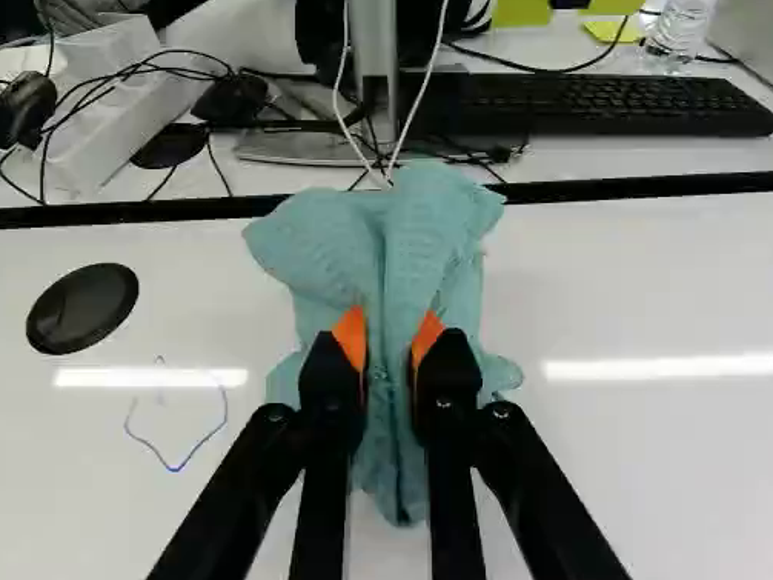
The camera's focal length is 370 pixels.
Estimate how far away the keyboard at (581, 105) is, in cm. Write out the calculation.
True span ~ 40.9 cm
Endpoints: (421, 105), (761, 105)
Span in pixels = 761 - 421 = 340 px
Distance = focal length * true span / span in pixels = 370 * 40.9 / 340 = 44.5 cm
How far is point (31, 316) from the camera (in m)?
0.304
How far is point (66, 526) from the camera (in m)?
0.213
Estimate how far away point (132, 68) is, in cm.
43.5
